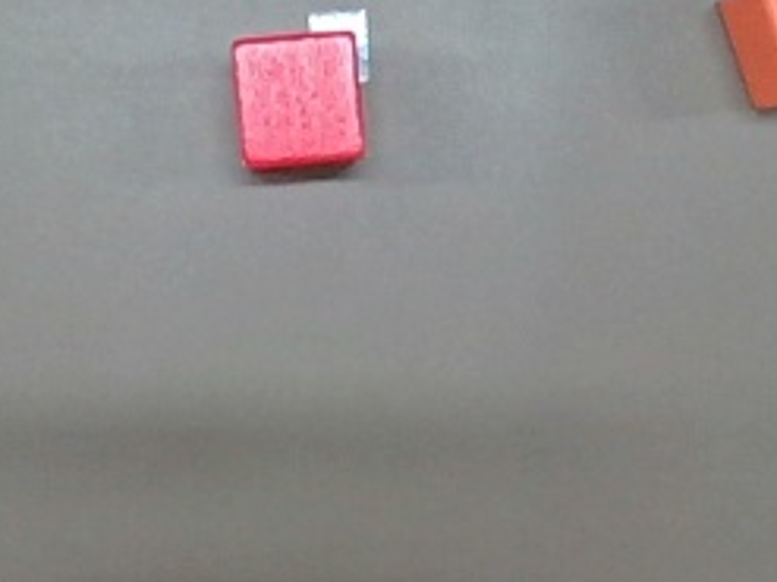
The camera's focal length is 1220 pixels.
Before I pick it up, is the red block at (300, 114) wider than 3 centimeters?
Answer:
yep
